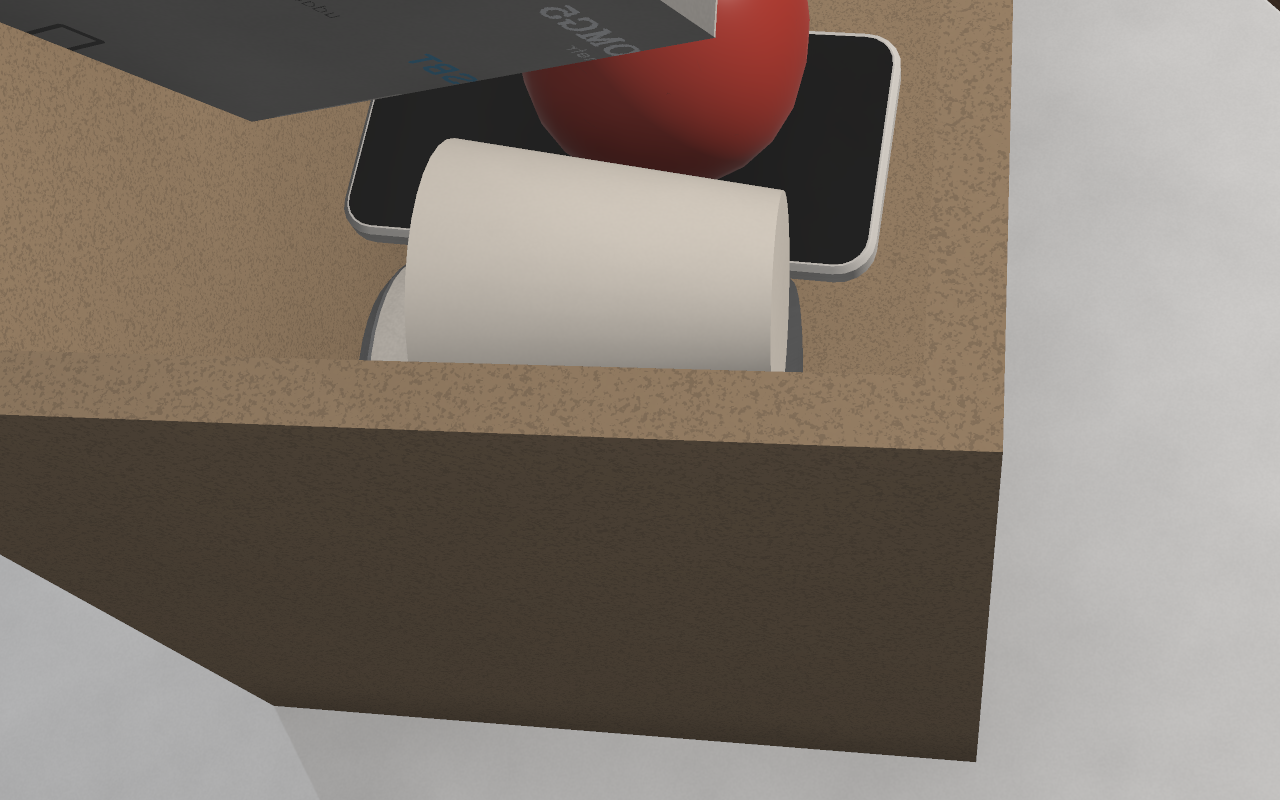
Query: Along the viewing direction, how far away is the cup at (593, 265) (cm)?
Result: 31.7 centimeters.
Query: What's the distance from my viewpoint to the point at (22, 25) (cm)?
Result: 28.6 centimeters.
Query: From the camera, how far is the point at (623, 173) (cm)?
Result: 33.3 centimeters.
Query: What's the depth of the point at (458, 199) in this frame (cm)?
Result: 32.3 centimeters.
